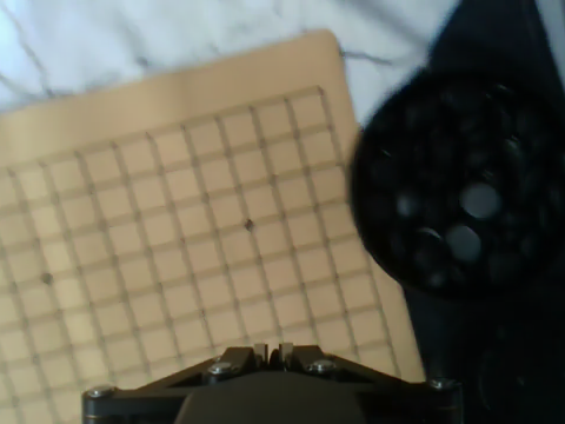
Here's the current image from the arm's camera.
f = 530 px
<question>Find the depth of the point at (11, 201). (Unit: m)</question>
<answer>0.339 meters.</answer>
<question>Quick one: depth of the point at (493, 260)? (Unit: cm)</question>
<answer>30.3 centimeters.</answer>
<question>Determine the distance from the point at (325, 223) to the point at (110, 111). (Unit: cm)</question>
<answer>15.3 centimeters.</answer>
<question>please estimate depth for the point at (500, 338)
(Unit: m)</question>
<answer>0.345 meters.</answer>
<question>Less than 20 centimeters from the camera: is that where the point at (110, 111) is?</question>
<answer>No.</answer>
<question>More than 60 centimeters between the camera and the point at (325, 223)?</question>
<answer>No.</answer>
